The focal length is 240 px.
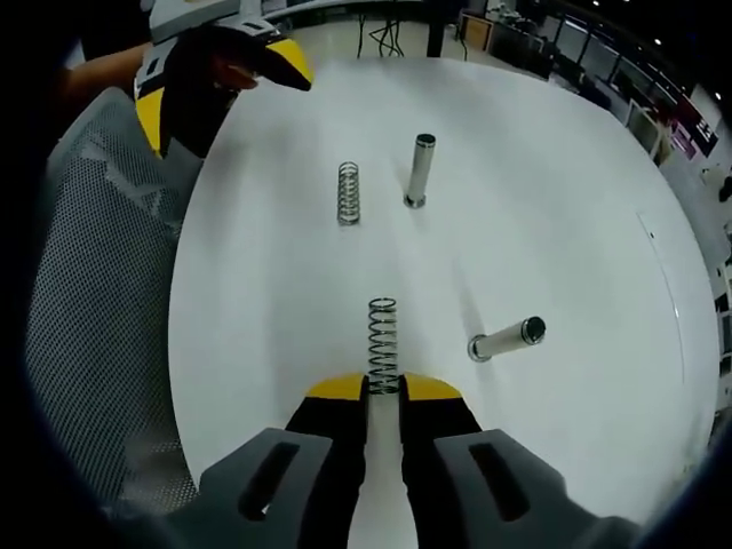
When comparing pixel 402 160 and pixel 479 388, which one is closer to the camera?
pixel 479 388

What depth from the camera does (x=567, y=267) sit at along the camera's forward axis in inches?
6.05

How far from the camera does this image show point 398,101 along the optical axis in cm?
25.0

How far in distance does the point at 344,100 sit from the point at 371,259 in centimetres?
23.4

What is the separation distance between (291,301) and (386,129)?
0.624ft

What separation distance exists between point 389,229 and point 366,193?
37 millimetres

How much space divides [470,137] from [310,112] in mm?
187

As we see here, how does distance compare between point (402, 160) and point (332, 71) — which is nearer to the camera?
point (402, 160)

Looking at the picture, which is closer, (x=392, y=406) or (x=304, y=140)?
(x=392, y=406)

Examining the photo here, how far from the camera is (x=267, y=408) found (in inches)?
4.50

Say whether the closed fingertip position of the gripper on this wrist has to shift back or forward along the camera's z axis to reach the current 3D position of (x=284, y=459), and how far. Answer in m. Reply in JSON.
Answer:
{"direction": "back", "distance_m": 0.073}

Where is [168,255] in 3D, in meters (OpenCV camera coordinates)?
(-0.196, -0.015, 0.169)

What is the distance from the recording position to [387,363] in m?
0.127

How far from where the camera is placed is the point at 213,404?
112mm

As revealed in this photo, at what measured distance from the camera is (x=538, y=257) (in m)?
0.157

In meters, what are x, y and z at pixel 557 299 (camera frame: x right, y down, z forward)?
(0.135, 0.020, 0.142)

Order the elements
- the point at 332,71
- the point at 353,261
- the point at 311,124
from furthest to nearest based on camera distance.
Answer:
1. the point at 332,71
2. the point at 311,124
3. the point at 353,261

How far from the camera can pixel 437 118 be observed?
233mm

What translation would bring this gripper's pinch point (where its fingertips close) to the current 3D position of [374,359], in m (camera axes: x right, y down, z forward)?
(-0.004, -0.013, 0.003)

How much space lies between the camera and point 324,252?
0.516ft

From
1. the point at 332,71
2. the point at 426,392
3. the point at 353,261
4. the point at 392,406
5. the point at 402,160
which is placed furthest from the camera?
the point at 332,71

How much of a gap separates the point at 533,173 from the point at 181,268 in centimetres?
34.4

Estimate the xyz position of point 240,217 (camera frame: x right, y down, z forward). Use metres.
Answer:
(-0.108, -0.043, 0.171)

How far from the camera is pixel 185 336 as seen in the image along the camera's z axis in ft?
0.426

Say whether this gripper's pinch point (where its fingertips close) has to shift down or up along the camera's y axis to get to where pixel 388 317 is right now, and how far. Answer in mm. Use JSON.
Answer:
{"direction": "up", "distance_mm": 35}

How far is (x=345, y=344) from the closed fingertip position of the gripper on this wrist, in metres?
0.030

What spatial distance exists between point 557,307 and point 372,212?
155mm
